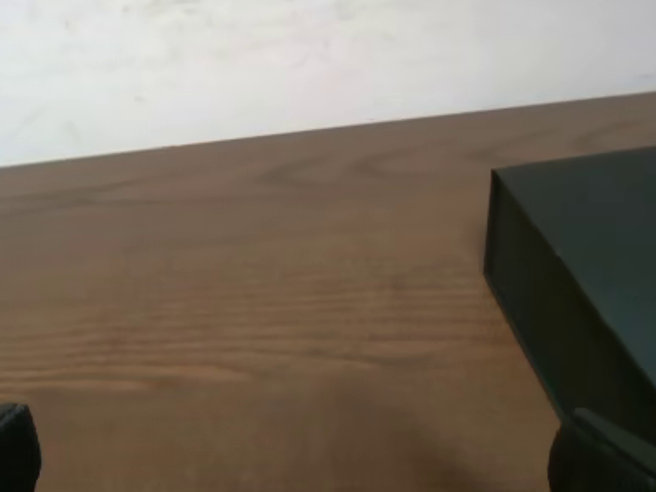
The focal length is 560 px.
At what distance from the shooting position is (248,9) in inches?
22.16

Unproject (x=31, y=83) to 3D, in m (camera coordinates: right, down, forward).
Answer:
(-0.320, -0.176, 0.578)

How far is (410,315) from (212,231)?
18.7 centimetres

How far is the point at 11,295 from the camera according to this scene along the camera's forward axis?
1.330 feet

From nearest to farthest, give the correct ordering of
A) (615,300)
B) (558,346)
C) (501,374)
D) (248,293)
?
(615,300) → (558,346) → (501,374) → (248,293)

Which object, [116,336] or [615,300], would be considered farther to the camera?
[116,336]

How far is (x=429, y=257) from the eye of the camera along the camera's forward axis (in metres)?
0.408

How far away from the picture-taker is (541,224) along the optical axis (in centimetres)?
28.7

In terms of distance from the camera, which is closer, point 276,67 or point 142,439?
point 142,439

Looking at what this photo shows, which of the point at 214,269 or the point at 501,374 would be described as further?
the point at 214,269

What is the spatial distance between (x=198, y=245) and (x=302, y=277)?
0.323 feet

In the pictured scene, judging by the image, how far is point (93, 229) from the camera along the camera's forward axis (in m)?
0.476

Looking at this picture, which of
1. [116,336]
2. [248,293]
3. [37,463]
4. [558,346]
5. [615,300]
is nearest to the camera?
[37,463]

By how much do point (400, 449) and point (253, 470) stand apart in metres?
0.073

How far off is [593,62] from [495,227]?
371 millimetres

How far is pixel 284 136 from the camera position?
60.2cm

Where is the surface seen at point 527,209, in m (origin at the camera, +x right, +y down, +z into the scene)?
(0.103, -0.019, 0.299)

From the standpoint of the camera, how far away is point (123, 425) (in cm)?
30.0

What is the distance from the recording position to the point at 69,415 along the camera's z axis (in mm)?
308

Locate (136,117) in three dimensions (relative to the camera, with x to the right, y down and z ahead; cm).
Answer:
(-21.3, -14.3, 60.6)

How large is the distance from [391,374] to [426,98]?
0.389m

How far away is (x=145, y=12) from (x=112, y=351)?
37.3 centimetres

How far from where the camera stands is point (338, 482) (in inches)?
10.52
